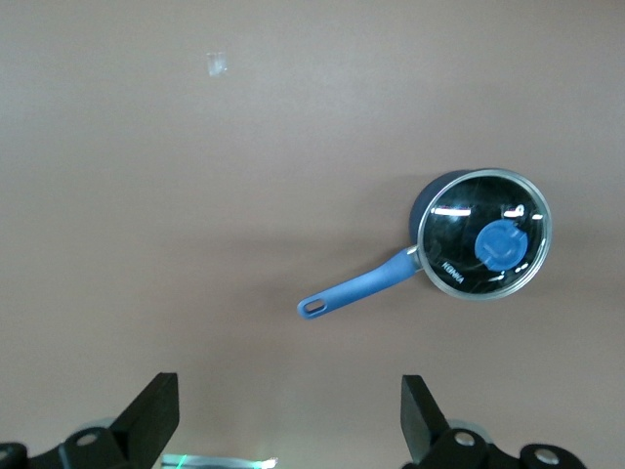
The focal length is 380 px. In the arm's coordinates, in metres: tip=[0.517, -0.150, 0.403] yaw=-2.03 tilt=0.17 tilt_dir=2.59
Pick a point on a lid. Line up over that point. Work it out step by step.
Lid: at (484, 234)
Spot straight below the gripper: (312, 210)
Offset right in the picture ≈ 0.204 m
Offset up in the picture ≈ -0.009 m
Picture right, in the arm's axes = (cos(yaw), sin(yaw)) = (cos(-2.03), sin(-2.03)) = (-0.443, -0.896)
Picture up, in the arm's axes = (-sin(yaw), cos(yaw)) = (0.896, -0.443)
Move = offset right × picture right + offset up × picture up = 0.204 × (-0.443, -0.896) + (-0.009) × (0.896, -0.443) = (-0.098, -0.179) m
Goal = tip + move = (0.517, -0.150) + (-0.098, -0.179) = (0.419, -0.329) m
Length of the move = √((-0.098)² + (-0.179)²) = 0.204 m
Lined up before the move (within 0.02 m)? 0.204 ≥ 0.02, so no
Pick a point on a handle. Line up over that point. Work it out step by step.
Handle: at (402, 266)
Spot straight below the gripper: (312, 210)
Offset right in the picture ≈ 0.119 m
Offset up in the picture ≈ -0.060 m
Picture right, in the arm's axes = (cos(yaw), sin(yaw)) = (cos(-2.03), sin(-2.03)) = (-0.443, -0.896)
Picture up, in the arm's axes = (-sin(yaw), cos(yaw)) = (0.896, -0.443)
Move = offset right × picture right + offset up × picture up = 0.119 × (-0.443, -0.896) + (-0.060) × (0.896, -0.443) = (-0.106, -0.080) m
Goal = tip + move = (0.517, -0.150) + (-0.106, -0.080) = (0.411, -0.230) m
Length of the move = √((-0.106)² + (-0.080)²) = 0.133 m
Lined up before the move (within 0.02 m)? 0.133 ≥ 0.02, so no
